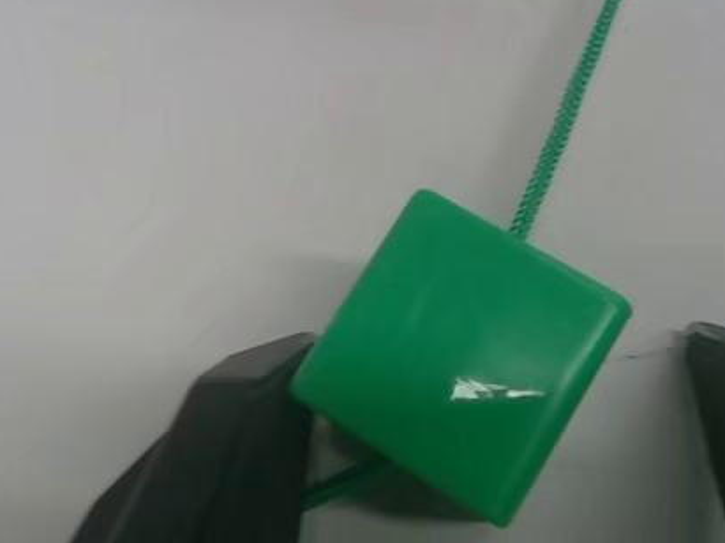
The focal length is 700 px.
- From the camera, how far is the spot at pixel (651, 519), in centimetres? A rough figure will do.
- 9 centimetres, roughly.
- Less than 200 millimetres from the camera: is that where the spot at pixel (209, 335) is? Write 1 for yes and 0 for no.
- 1
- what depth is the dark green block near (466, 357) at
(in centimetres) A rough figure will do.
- 8 centimetres, roughly.
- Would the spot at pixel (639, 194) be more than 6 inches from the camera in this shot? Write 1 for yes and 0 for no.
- 0
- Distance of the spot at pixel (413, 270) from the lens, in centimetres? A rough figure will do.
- 8 centimetres, roughly.
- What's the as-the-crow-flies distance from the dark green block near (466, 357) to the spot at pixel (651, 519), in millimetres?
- I'd say 38 millimetres.
